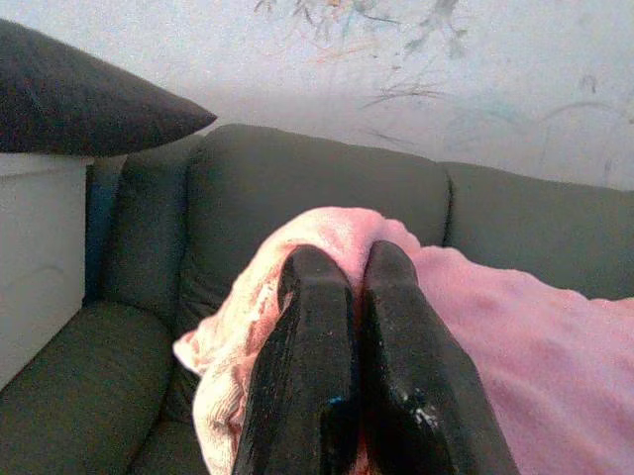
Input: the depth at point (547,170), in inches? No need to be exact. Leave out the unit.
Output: 42
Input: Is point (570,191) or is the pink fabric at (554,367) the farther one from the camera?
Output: point (570,191)
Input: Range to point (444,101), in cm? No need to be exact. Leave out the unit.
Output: 102
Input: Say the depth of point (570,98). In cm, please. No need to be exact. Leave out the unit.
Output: 103
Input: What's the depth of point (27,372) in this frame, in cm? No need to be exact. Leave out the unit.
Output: 55
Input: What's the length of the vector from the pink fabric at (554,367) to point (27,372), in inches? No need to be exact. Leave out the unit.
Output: 26
